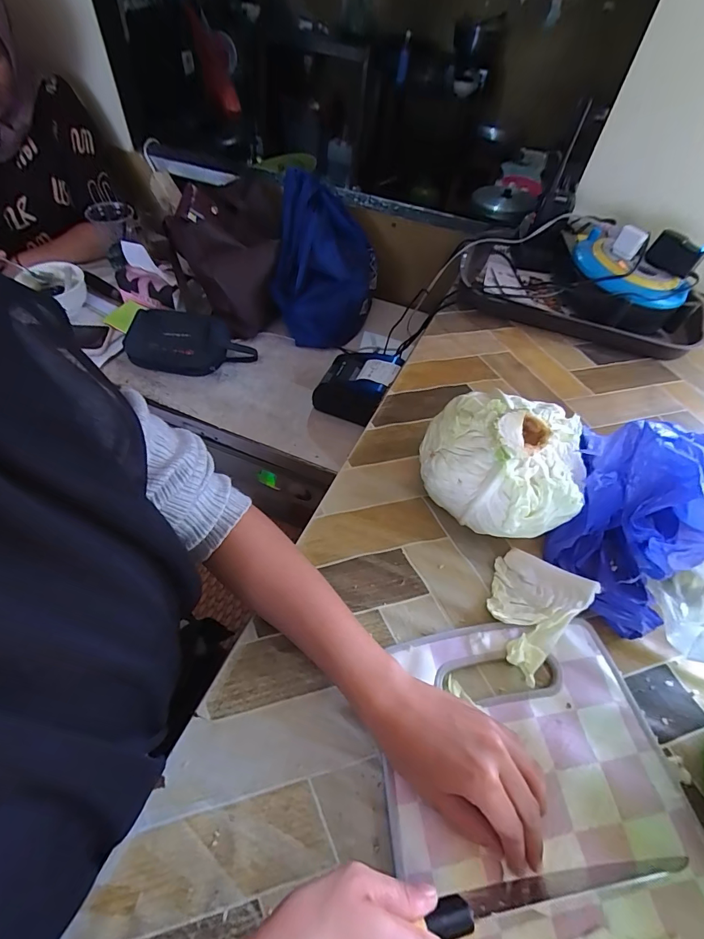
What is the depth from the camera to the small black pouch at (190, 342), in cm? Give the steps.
Opposite edges: (124, 336), (257, 355)
Physical span across the view ≈ 26.0 cm
Span in pixels = √((257 - 124)² + (355 - 336)²) = 134 px
Focal length ≈ 420 px
Depth = focal length × physical span / span in pixels = 420 × 26.0 / 134 = 81.5 cm
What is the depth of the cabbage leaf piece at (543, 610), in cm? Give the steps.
Opposite edges: (599, 584), (528, 686)
Physical span across the view ≈ 11.5 cm
Span in pixels = √((599 - 528)² + (686 - 584)²) = 124 px
Depth = focal length × physical span / span in pixels = 420 × 11.5 / 124 = 39.0 cm
